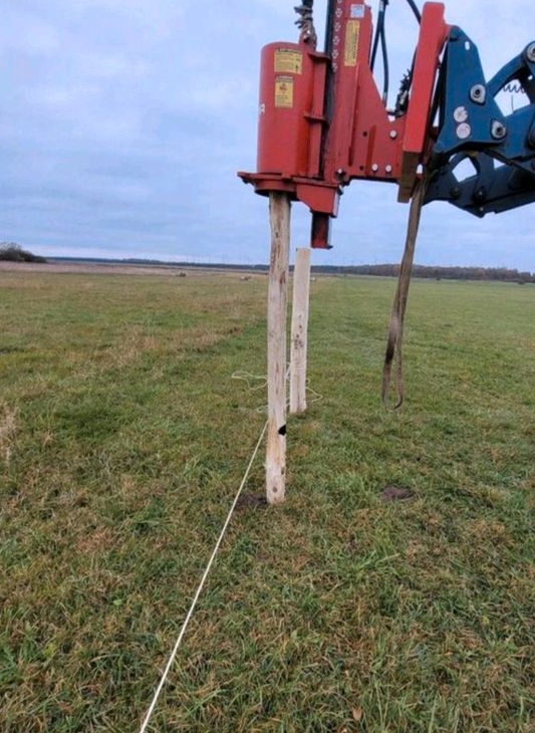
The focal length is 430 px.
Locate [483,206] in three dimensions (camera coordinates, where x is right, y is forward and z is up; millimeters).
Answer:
(1141, 2249, 836)

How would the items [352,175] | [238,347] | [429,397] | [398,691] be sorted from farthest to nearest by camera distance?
[238,347]
[429,397]
[352,175]
[398,691]

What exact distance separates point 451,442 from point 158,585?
3.16 meters

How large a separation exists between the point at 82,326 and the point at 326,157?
9.16 meters

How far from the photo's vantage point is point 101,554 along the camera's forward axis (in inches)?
96.8

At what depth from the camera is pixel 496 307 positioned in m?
23.7

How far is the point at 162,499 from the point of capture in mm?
3041

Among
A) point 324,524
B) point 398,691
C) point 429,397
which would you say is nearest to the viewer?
point 398,691

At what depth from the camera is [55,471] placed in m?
3.40

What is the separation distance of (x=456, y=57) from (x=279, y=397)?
1.88 meters

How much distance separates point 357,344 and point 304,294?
16.8ft

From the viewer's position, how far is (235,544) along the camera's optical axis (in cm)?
255

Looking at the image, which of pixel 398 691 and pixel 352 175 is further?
pixel 352 175

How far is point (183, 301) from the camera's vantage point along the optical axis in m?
17.4

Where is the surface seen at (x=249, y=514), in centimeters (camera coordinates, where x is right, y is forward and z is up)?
(-12, 286, -101)

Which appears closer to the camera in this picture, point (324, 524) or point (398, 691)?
point (398, 691)

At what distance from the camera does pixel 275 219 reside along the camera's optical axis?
7.97ft

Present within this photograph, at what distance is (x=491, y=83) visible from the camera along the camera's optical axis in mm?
1932

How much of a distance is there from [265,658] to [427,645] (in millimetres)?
743

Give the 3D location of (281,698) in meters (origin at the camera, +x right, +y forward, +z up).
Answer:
(0.06, 1.62, -1.33)

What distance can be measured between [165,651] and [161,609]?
24 cm

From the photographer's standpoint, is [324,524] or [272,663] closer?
[272,663]

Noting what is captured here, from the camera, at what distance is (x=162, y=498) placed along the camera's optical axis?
10.0ft
